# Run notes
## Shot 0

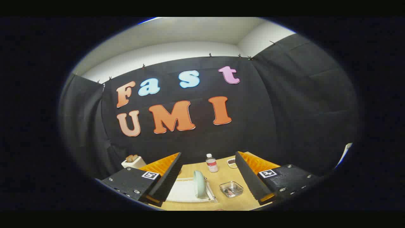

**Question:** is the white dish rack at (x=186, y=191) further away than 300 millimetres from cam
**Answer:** yep

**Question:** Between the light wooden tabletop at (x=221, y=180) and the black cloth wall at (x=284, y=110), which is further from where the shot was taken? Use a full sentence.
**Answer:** In this photo, of the black cloth wall at (x=284, y=110) and the light wooden tabletop at (x=221, y=180), the more distant one is the black cloth wall.

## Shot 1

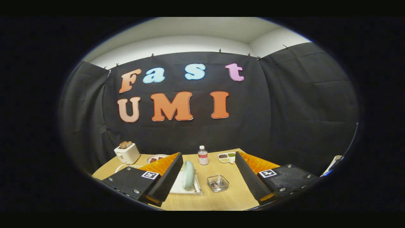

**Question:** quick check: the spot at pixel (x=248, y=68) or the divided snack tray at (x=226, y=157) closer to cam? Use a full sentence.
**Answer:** From the camera's viewpoint, the closer of the spot at pixel (x=248, y=68) and the divided snack tray at (x=226, y=157) is the divided snack tray at (x=226, y=157).

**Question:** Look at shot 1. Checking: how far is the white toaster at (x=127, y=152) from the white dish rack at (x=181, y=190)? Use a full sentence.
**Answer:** The actual distance between the white toaster at (x=127, y=152) and the white dish rack at (x=181, y=190) is close to 470 millimetres.

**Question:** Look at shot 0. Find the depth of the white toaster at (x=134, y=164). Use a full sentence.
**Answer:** The camera is separated from the white toaster at (x=134, y=164) by 526 millimetres.

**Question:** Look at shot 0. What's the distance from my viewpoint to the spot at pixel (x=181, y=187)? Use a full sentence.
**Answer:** In camera coordinates, the spot at pixel (x=181, y=187) has a depth of 436 millimetres.

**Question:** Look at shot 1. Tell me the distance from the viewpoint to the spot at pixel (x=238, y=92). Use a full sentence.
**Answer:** The spot at pixel (x=238, y=92) sits 849 millimetres from the camera.

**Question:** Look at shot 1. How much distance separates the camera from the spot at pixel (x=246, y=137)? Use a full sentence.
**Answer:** From the lens, the spot at pixel (x=246, y=137) is about 890 millimetres away.

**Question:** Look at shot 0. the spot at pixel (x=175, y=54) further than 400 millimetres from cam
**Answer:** yep

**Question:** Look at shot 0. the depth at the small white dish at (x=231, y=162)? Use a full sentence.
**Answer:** Along the camera's viewing axis, the small white dish at (x=231, y=162) is 670 millimetres out.

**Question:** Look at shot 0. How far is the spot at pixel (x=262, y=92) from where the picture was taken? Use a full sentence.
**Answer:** Seen from the camera, the spot at pixel (x=262, y=92) lies at a depth of 864 millimetres.

